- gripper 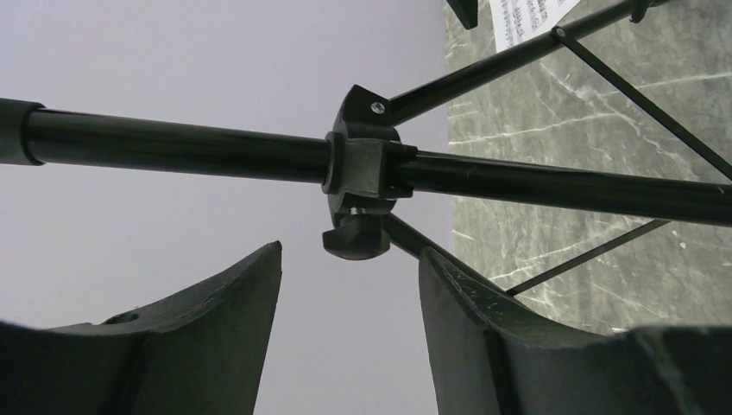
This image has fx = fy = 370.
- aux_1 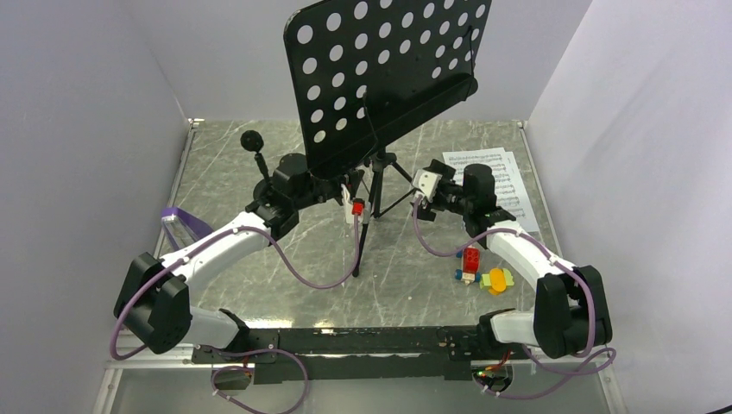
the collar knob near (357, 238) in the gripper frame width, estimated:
0.7 inches
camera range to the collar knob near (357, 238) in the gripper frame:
5.7 inches
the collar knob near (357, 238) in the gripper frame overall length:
1.0 inches
